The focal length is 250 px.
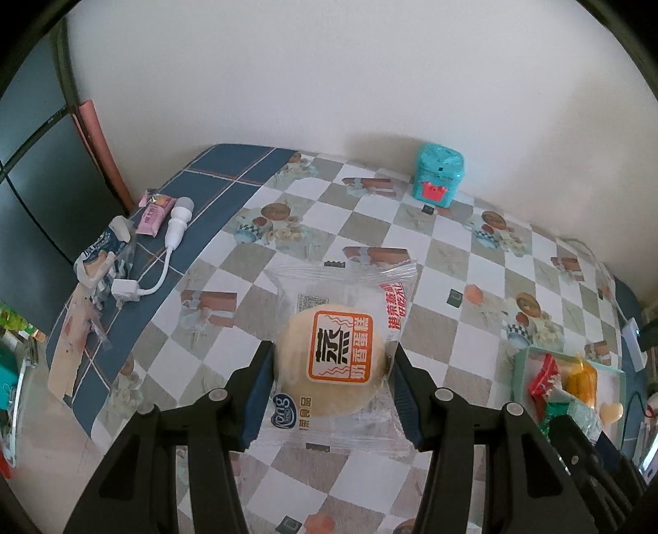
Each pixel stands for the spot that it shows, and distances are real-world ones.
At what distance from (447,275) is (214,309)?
321 millimetres

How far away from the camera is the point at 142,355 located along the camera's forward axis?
27.1 centimetres

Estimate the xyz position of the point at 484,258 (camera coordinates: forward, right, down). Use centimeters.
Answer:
(34.1, 24.4, -3.7)

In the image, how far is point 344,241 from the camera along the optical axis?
1.198ft

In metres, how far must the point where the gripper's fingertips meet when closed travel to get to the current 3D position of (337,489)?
0.18

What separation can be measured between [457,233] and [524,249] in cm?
14.4

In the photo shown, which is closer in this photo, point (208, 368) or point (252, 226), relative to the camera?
point (208, 368)

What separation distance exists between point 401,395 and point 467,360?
0.23 metres

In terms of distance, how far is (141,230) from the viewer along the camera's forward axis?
0.37m

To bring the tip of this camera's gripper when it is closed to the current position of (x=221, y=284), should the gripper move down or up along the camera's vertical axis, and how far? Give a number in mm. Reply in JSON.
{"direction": "up", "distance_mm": 32}

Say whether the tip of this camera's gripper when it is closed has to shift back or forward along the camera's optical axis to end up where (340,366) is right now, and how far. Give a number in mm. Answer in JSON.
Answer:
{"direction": "back", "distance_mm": 33}

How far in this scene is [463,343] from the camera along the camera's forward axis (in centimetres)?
27.3

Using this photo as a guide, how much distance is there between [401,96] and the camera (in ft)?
1.11

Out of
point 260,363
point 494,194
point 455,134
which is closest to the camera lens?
point 260,363

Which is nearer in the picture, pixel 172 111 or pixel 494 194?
pixel 494 194

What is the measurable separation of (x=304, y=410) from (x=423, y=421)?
0.159ft

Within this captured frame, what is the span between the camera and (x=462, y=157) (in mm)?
350

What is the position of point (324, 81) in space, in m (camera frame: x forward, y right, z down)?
(0.368, -0.007, -0.381)

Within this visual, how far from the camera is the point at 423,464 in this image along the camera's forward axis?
0.20m

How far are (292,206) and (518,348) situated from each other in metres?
0.41

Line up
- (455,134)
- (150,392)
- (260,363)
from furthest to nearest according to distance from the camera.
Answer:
(455,134), (150,392), (260,363)

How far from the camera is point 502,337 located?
0.890 feet

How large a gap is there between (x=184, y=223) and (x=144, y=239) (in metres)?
0.11

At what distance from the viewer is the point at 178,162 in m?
0.72

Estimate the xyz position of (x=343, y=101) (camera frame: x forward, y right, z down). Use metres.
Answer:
(0.390, 0.029, -0.345)

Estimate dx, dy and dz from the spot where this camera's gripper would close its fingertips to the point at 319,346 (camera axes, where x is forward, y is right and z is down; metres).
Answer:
(-0.030, -0.003, -0.009)
